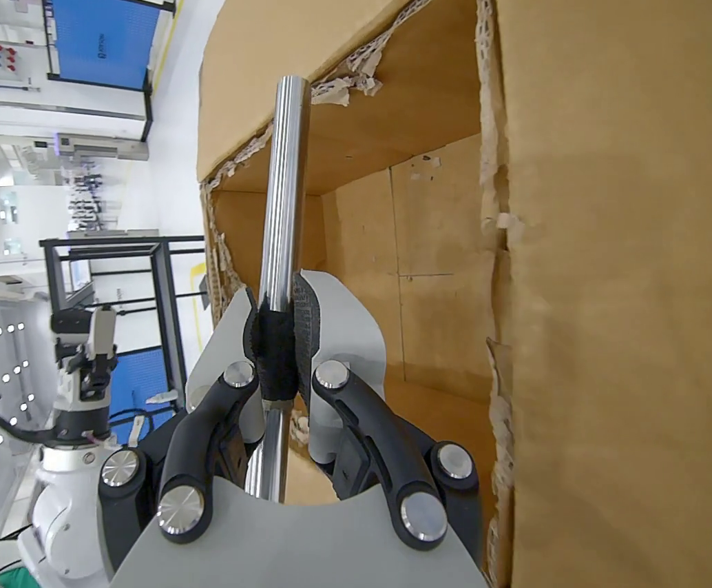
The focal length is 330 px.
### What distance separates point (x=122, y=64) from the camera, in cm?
~330.2 cm

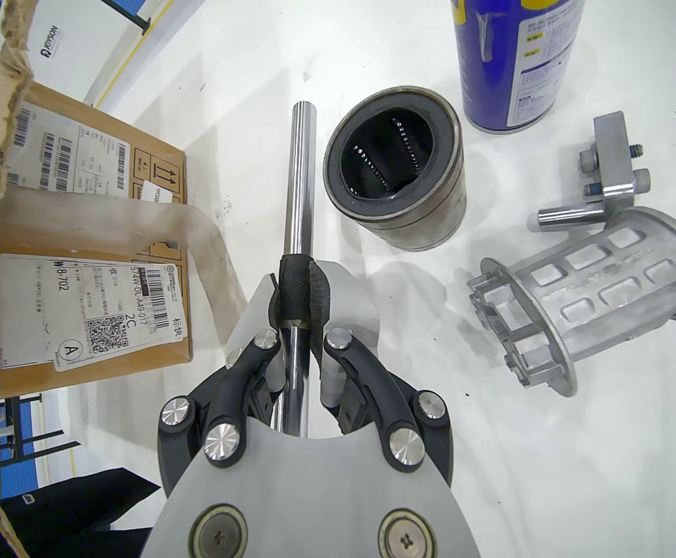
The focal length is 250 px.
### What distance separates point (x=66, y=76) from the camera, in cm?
~237.9 cm

